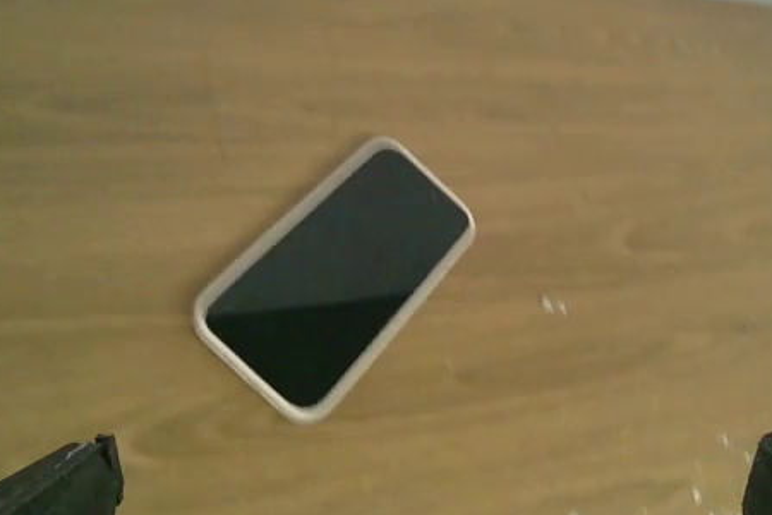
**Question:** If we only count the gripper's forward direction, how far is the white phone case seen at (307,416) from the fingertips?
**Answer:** 0.163m.

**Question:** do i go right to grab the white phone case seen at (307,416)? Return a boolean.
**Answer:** False

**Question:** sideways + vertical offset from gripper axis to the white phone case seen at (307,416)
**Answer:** Left: 0.052m / down: 0.126m.

